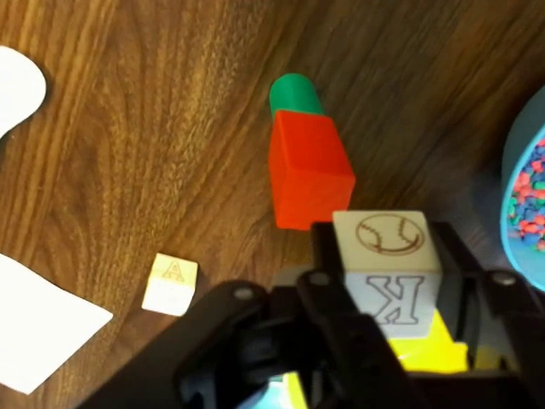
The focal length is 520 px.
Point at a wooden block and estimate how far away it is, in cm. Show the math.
Pixel: (173, 272)
Endpoints: (164, 313), (177, 258)
Apparent size = √((177 − 164)² + (313 − 258)²) = 57 px
Actual size ≈ 4.1 cm
Distance = focal length × actual size / apparent size = 520 × 4.1 / 57 = 37.4 cm
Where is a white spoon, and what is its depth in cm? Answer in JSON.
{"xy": [7, 75], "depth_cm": 28.7}
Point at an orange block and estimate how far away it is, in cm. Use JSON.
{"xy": [311, 173], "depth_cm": 20.8}
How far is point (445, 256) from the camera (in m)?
0.15
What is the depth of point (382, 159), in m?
0.35
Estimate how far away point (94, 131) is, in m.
0.32
